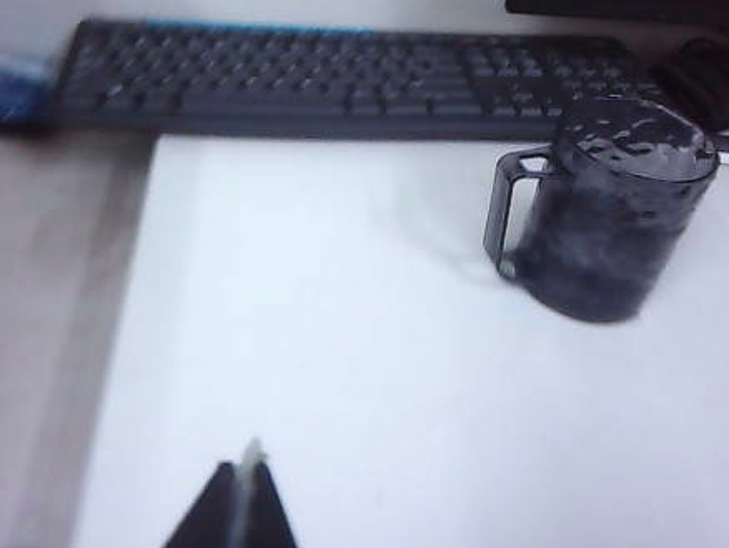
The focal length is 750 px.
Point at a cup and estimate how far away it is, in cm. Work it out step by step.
Location: (603, 212)
Endpoints: (534, 297), (646, 99)
Size in the image = sqrt((646 - 534)**2 + (297 - 99)**2) = 227 px
True size ~ 12.1 cm
Distance from the camera = focal length * true size / size in the image = 750 * 12.1 / 227 = 40.0 cm
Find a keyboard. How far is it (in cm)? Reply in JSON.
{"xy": [342, 80], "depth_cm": 53.7}
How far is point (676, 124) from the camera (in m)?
0.394
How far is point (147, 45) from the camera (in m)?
0.553
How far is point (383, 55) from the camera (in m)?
0.572
